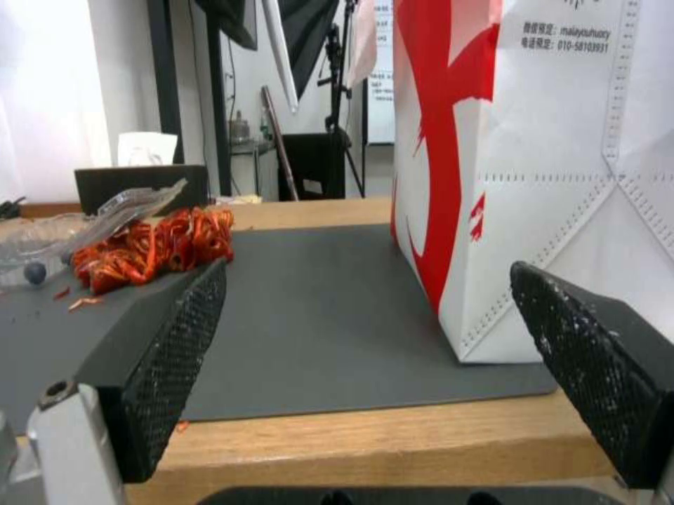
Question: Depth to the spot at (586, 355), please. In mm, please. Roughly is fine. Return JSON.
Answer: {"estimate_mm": 85}

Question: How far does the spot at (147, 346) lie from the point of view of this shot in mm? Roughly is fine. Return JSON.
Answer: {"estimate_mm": 78}

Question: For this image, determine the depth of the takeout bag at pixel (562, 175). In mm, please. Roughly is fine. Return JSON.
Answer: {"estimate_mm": 203}

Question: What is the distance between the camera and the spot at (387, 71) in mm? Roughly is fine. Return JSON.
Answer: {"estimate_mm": 2472}

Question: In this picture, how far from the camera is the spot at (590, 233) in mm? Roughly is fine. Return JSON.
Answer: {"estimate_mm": 209}

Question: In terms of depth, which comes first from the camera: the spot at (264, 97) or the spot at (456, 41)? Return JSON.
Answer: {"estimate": "spot at (456, 41)"}

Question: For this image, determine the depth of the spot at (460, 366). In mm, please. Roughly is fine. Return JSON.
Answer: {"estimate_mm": 231}

